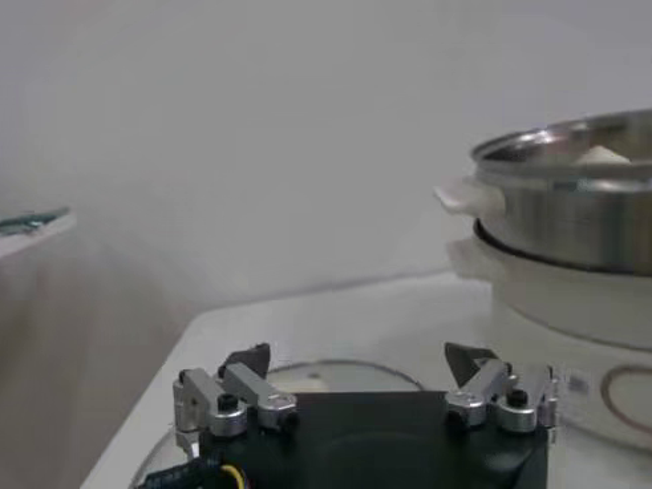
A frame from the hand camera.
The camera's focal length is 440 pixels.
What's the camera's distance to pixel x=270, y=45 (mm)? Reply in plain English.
Seen from the camera, pixel x=270, y=45 lies at a depth of 615 mm.
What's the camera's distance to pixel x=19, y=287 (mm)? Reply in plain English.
Seen from the camera, pixel x=19, y=287 lies at a depth of 733 mm.
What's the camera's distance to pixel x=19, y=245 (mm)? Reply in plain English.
Seen from the camera, pixel x=19, y=245 lies at a depth of 486 mm.
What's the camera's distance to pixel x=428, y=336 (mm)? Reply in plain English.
Seen from the camera, pixel x=428, y=336 lies at a depth of 529 mm.
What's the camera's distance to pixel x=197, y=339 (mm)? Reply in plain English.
Seen from the camera, pixel x=197, y=339 lies at a depth of 641 mm.
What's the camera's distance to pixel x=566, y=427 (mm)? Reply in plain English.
Seen from the camera, pixel x=566, y=427 lies at a depth of 354 mm.
